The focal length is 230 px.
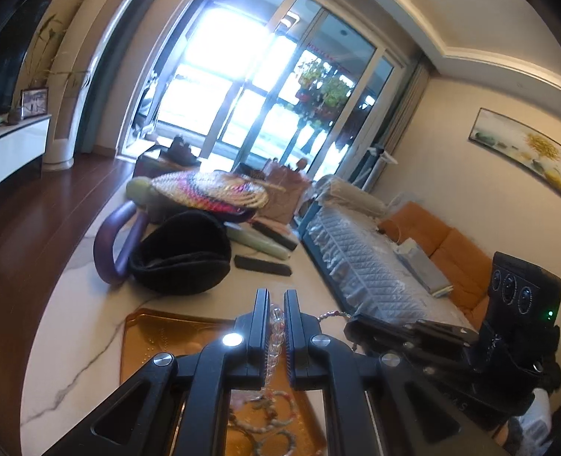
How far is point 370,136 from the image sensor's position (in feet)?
6.973

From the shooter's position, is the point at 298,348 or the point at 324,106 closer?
the point at 298,348

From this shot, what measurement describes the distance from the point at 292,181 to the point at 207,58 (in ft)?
10.080

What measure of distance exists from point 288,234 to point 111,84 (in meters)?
1.794

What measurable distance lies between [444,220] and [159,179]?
1866mm

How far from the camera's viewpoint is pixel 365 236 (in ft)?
4.229

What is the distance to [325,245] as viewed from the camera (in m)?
1.477

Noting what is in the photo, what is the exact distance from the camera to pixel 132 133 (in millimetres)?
1871

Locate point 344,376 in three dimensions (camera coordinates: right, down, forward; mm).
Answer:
(21, 48, 60)

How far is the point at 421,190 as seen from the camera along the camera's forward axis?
1.741 meters

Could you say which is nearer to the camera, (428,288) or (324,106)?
(428,288)

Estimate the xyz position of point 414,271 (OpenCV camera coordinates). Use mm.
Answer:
(771, 243, 1127)

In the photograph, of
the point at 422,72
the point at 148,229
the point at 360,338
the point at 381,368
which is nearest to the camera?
the point at 381,368

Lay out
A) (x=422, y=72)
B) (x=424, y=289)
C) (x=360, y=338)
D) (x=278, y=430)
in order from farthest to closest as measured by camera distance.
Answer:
(x=422, y=72) → (x=424, y=289) → (x=278, y=430) → (x=360, y=338)

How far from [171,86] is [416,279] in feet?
11.842

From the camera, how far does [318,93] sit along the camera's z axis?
6.292 feet

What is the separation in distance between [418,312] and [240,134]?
318.6 cm

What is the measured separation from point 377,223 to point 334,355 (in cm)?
185.9

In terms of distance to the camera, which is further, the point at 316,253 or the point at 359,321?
the point at 316,253

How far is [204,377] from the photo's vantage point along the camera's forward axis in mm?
59

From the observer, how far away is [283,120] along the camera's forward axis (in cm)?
217.6

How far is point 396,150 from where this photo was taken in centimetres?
212.7

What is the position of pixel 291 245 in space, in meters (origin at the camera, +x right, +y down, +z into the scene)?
(0.035, 0.054, 0.695)
